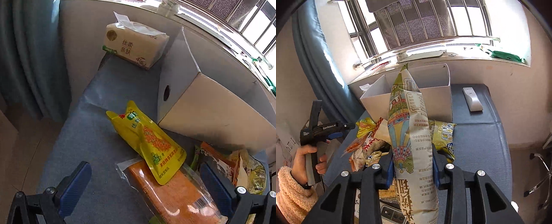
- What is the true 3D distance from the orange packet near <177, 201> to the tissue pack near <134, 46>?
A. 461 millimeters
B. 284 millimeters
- B
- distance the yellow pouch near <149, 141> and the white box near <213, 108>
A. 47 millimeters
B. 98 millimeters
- B
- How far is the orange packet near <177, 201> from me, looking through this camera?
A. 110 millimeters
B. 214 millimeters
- A
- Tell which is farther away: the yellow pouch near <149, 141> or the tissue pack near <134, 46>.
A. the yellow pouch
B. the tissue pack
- B
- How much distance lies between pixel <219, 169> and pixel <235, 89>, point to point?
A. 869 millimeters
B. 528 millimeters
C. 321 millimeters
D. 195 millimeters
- C
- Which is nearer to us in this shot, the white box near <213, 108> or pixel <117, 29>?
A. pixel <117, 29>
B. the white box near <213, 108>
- B
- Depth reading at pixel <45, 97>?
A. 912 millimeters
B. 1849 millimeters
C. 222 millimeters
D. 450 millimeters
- D
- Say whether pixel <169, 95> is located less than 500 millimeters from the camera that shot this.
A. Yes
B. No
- A
